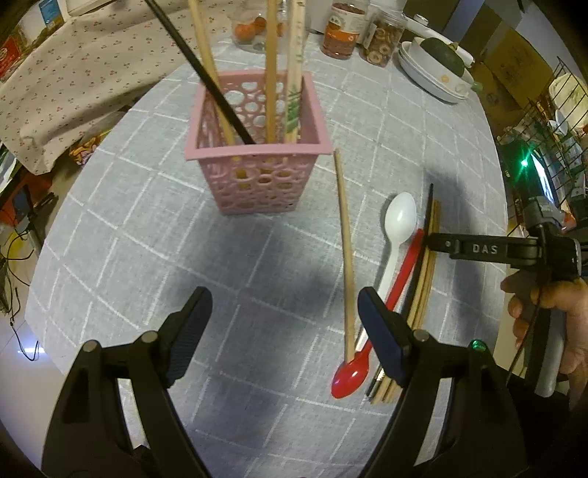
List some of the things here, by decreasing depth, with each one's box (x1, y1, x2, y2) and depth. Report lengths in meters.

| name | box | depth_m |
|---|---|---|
| white plate | [399, 41, 467, 104] | 0.288 |
| white spoon | [356, 192, 417, 351] | 0.202 |
| black chopstick | [401, 183, 433, 320] | 0.193 |
| wooden chopstick | [334, 149, 355, 363] | 0.192 |
| red spoon | [331, 229, 424, 399] | 0.161 |
| pink plastic basket | [185, 70, 333, 214] | 0.141 |
| wooden chopstick | [284, 0, 306, 144] | 0.117 |

